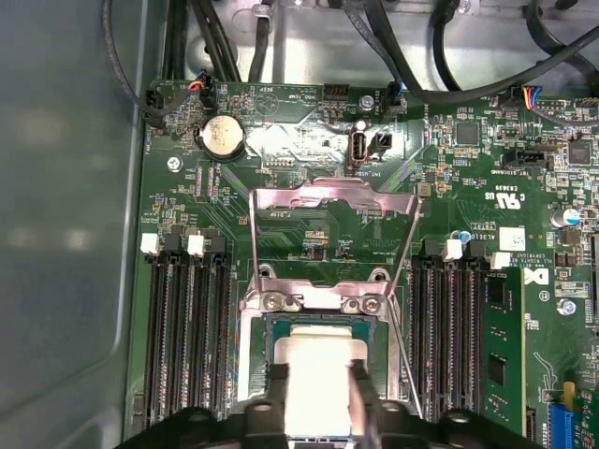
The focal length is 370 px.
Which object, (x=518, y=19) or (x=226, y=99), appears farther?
(x=518, y=19)

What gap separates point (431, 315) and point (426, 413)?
0.149 feet

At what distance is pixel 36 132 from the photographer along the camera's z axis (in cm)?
11.2

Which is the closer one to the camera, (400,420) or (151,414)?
(400,420)

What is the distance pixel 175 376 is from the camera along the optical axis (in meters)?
0.173

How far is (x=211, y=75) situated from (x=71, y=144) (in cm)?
9.9

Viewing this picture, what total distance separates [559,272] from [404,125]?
106 mm

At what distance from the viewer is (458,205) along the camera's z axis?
18.5cm

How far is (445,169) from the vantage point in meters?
0.186

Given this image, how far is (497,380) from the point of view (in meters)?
0.159

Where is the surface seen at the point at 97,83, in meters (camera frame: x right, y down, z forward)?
(-0.079, -0.057, 0.145)

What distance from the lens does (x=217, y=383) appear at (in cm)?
17.3

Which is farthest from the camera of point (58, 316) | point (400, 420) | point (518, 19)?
point (518, 19)

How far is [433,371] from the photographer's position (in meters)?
0.174

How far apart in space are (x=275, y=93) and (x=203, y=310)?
4.45 inches

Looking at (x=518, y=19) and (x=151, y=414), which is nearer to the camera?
(x=151, y=414)

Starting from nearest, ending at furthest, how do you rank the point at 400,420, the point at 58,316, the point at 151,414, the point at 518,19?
the point at 400,420 → the point at 58,316 → the point at 151,414 → the point at 518,19

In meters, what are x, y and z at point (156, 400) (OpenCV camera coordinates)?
(-0.066, 0.080, 0.172)

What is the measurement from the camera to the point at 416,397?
0.569 ft

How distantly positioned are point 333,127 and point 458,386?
0.138 m

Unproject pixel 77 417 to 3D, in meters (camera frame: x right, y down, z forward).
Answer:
(-0.084, 0.072, 0.140)

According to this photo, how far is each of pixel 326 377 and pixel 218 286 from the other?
0.064m

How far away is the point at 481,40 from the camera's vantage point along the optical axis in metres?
0.206
